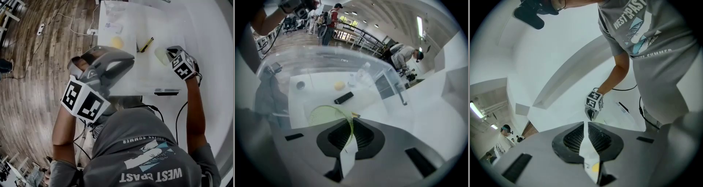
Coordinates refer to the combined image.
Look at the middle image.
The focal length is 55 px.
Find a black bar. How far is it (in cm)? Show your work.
Pixel: (343, 98)
Edge pixels: (334, 103), (352, 93)
Apparent span = √((352 - 334)² + (103 - 93)²) = 21 px
True span ≈ 15.6 cm
Depth = focal length · true span / apparent span = 55 · 15.6 / 21 = 40.9 cm
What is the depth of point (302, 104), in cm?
26.8
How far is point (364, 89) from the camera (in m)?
0.520
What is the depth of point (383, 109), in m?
0.524
